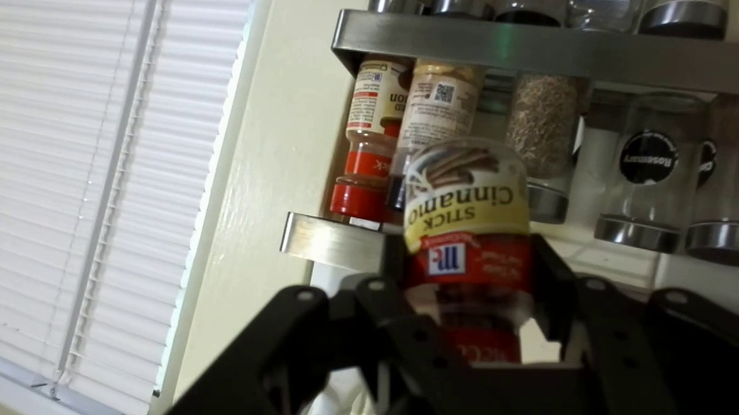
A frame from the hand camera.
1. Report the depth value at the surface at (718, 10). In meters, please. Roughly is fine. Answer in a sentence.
The picture puts the surface at (718, 10) at a depth of 0.25 m.
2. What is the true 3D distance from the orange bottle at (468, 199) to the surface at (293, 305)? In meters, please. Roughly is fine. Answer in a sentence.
The actual distance between the orange bottle at (468, 199) and the surface at (293, 305) is close to 0.06 m.
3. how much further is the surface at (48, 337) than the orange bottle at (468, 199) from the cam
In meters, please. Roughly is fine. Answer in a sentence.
The additional distance from the camera to the surface at (48, 337), beyond the orange bottle at (468, 199), is 0.38 m.
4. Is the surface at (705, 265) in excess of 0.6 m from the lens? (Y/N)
N.
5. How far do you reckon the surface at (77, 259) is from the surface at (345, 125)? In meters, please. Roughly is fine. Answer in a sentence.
As the crow flies, the surface at (77, 259) to the surface at (345, 125) is 0.39 m.
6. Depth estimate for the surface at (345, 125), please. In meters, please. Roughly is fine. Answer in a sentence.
From the look of it, the surface at (345, 125) is 0.33 m from the camera.
